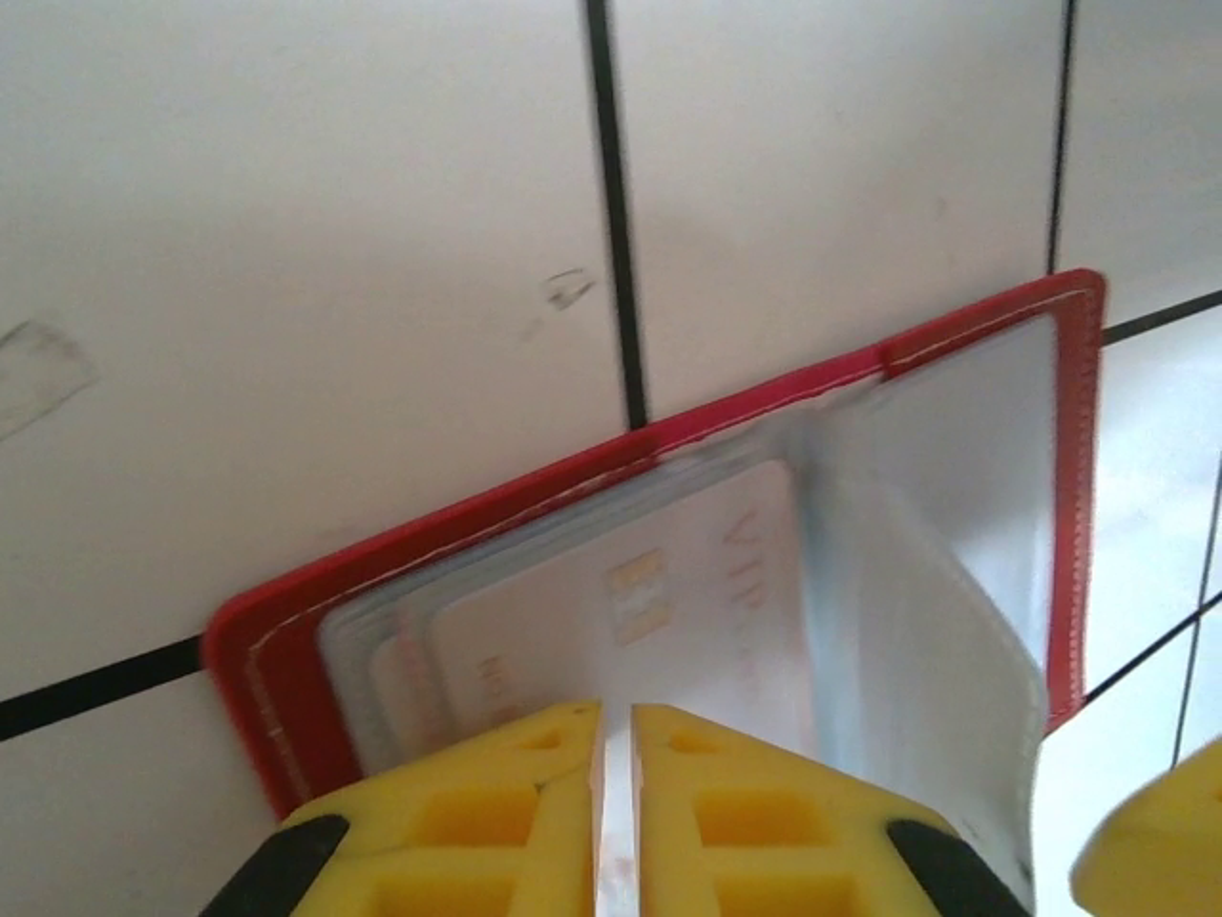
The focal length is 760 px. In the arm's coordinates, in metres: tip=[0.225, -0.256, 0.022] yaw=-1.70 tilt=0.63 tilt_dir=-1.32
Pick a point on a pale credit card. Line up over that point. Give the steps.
Pale credit card: at (650, 612)
Going straight down, the gripper lands at: (583, 707)
Gap right in the picture ≈ 0.011 m
Gap up in the picture ≈ 0.010 m
Picture right, in the arm's axes = (cos(yaw), sin(yaw)) = (cos(-1.70), sin(-1.70)) = (-0.129, -0.992)
Picture up, in the arm's axes = (-sin(yaw), cos(yaw)) = (0.992, -0.129)
Move = gap right × picture right + gap up × picture up = 0.011 × (-0.129, -0.992) + 0.010 × (0.992, -0.129) = (0.009, -0.012) m
Target = tip + move = (0.225, -0.256) + (0.009, -0.012) = (0.234, -0.268) m
Distance to move = √(0.009² + (-0.012)²) = 0.015 m
Lined up before moving (within 0.02 m)? 0.015 < 0.02, so yes
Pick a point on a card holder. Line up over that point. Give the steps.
Card holder: at (268, 688)
Going straight down, the gripper lands at: (583, 707)
Gap right in the picture ≈ -0.037 m
Gap up in the picture ≈ 0.012 m
Picture right, in the arm's axes = (cos(yaw), sin(yaw)) = (cos(-1.70), sin(-1.70)) = (-0.129, -0.992)
Picture up, in the arm's axes = (-sin(yaw), cos(yaw)) = (0.992, -0.129)
Move = gap right × picture right + gap up × picture up = -0.037 × (-0.129, -0.992) + 0.012 × (0.992, -0.129) = (0.017, 0.035) m
Target = tip + move = (0.225, -0.256) + (0.017, 0.035) = (0.242, -0.221) m
Distance to move = √(0.017² + 0.035²) = 0.039 m
Lined up before moving (within 0.02 m)? 0.039 ≥ 0.02, so no
